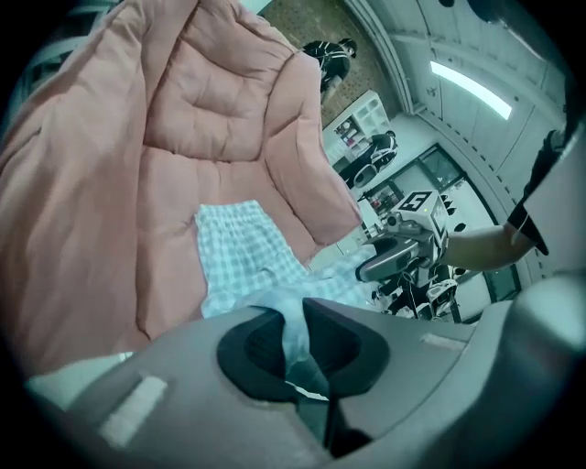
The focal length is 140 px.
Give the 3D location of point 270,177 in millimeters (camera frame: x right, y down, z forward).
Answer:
(-80, -169, 439)

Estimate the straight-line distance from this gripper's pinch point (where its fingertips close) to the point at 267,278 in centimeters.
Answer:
16.5

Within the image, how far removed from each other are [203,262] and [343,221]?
0.344 metres

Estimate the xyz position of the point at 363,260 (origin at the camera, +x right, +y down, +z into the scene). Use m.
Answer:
(0.108, 0.051, 0.204)

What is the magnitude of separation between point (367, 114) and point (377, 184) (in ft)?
5.081

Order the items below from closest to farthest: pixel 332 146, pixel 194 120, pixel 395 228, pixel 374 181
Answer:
pixel 395 228
pixel 194 120
pixel 332 146
pixel 374 181

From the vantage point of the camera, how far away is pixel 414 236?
18.2 centimetres

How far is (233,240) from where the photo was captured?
25.4 cm

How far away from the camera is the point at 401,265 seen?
174 millimetres

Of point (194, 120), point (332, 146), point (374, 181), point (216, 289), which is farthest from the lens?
point (374, 181)

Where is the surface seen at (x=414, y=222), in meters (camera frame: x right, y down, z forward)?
(0.201, -0.010, 0.190)

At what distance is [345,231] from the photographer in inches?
15.24

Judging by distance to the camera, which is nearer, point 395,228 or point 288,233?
point 395,228

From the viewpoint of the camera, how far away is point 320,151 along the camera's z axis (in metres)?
0.434

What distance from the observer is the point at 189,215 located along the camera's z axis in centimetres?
24.6

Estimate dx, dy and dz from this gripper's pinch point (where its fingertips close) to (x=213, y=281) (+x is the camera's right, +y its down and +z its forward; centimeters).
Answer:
(-13.4, 3.0, 8.0)

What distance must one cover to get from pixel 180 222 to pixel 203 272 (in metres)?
0.109

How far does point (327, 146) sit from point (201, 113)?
8.775ft

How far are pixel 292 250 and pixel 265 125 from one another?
43.7cm

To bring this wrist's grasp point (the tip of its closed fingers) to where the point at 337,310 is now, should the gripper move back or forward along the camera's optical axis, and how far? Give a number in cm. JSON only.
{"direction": "back", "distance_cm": 3.1}

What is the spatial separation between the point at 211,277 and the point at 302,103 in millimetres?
576

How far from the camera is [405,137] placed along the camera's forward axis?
2.324 metres

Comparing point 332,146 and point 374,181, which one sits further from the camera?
point 374,181

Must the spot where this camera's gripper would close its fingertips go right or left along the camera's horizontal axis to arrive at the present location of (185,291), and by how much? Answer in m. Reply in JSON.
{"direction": "left", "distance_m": 0.157}

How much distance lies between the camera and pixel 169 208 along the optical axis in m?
0.201

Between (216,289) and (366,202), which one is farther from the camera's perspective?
(366,202)

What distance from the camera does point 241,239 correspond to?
0.881 feet
